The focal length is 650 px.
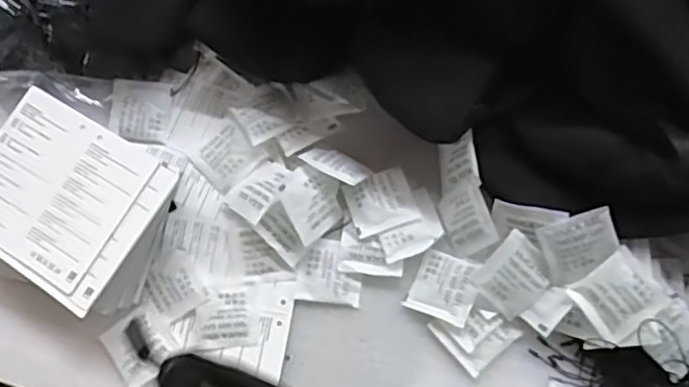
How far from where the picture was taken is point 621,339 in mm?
361

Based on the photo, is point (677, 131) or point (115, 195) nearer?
point (677, 131)

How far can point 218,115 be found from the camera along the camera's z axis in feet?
1.431

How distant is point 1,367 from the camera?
0.408m

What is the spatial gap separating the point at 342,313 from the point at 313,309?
18 millimetres

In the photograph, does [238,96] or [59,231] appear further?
[238,96]

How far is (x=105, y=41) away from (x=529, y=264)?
300 mm

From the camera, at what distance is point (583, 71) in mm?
361

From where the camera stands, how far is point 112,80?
44.0 cm

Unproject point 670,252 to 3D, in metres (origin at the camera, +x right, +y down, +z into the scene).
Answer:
(0.197, 0.035, 0.393)

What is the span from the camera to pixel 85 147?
39.2cm

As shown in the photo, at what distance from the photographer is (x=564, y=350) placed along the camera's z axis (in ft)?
1.264

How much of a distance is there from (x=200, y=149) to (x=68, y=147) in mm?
81

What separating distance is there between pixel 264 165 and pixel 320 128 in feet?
0.140

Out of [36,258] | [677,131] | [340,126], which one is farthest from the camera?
[340,126]

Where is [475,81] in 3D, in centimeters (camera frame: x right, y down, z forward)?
(7.5, -6.4, 37.5)

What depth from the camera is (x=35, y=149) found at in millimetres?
392

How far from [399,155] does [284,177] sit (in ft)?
0.255

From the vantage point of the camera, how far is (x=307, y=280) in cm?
40.2

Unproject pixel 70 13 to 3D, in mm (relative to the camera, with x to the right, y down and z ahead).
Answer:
(-178, -117, 422)

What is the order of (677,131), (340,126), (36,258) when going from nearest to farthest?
(677,131), (36,258), (340,126)

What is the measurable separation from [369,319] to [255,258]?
8.0 cm

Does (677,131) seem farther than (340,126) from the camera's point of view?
No
